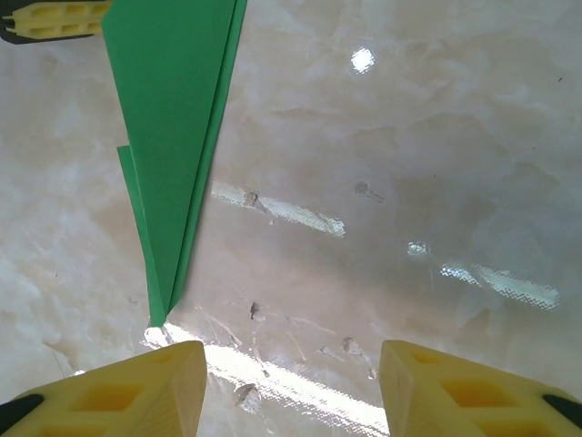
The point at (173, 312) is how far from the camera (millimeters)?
Maybe 183 millimeters.
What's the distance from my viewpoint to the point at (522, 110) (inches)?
That's 6.0 inches.
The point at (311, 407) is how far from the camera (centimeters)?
16.8 centimeters, roughly.
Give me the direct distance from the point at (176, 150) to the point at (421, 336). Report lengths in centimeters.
Around 14.5 centimeters, point to point.
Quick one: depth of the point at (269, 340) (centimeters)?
Roughly 17.3 centimeters from the viewpoint.
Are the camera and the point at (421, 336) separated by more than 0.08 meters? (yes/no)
Yes
